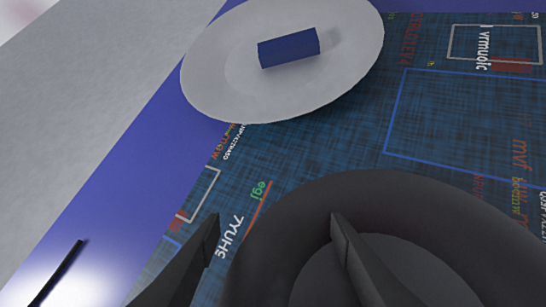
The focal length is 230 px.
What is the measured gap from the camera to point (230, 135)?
222mm

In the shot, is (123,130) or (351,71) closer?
(351,71)

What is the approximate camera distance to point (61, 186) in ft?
4.276

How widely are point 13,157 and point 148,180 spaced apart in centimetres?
215.2

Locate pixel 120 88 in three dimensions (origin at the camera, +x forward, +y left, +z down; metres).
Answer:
(1.678, 1.130, -0.484)

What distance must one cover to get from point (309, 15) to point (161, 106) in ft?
0.692

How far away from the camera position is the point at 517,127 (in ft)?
0.527

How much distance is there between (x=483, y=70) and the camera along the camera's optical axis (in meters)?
0.190

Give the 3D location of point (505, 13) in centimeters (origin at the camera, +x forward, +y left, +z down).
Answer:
(21.5, -22.1, -13.3)

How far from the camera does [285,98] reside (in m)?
0.218

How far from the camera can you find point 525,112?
16.4 cm

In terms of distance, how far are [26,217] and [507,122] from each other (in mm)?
1910

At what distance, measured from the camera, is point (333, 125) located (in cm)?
19.8

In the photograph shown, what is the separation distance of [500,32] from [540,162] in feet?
0.439

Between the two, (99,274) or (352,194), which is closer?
(352,194)

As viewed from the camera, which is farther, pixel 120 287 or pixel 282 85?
pixel 282 85

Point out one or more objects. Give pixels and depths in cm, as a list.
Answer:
- block (288,48): 23.7 cm
- plate (287,87): 23.0 cm

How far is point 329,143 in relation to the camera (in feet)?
0.625
